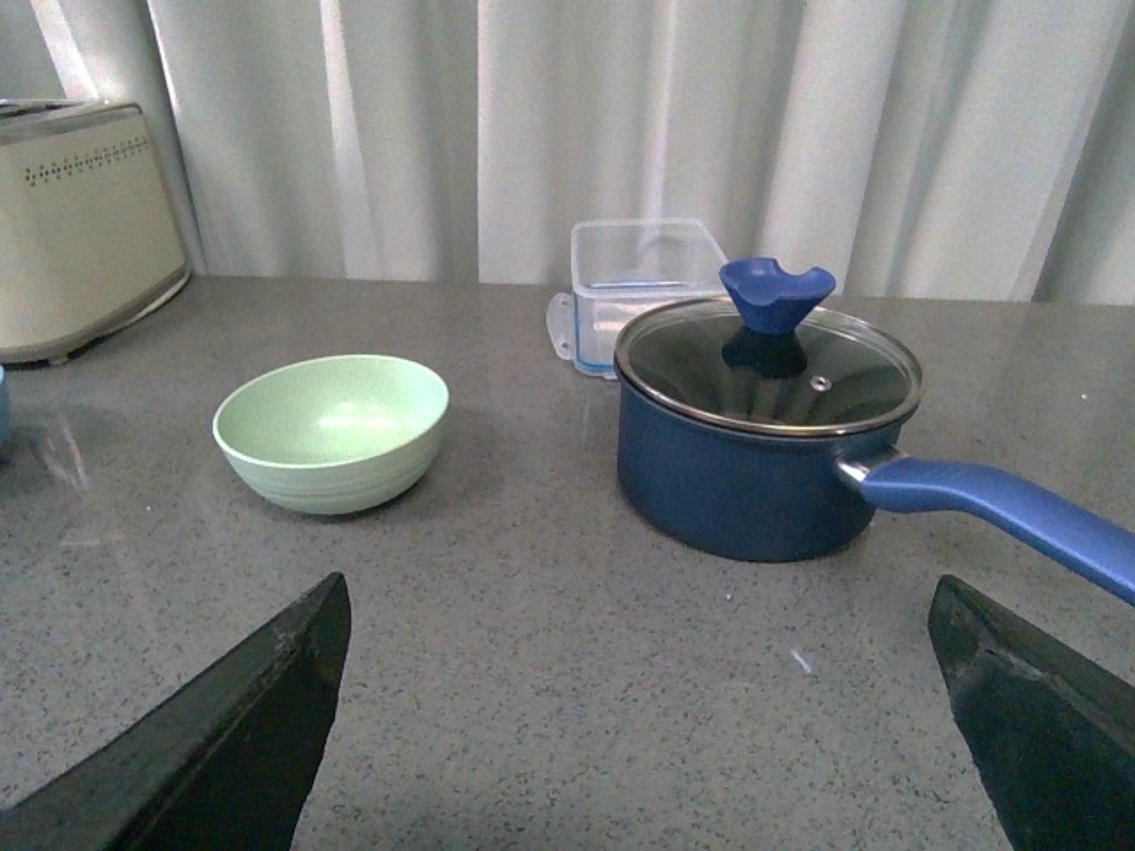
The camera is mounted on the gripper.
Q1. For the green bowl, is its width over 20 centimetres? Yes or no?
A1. no

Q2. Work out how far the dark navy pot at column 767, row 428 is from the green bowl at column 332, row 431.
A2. 29 centimetres

